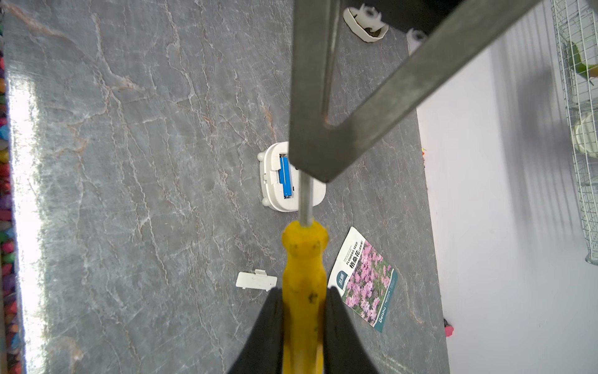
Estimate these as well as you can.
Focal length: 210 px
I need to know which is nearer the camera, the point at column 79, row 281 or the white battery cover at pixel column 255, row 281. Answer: the point at column 79, row 281
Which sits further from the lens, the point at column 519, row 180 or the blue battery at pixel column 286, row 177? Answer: the point at column 519, row 180
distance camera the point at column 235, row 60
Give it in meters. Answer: 0.293 m
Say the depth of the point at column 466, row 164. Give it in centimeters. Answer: 51.3 cm
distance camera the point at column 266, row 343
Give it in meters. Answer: 0.063 m
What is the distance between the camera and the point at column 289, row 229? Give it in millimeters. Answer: 84 mm
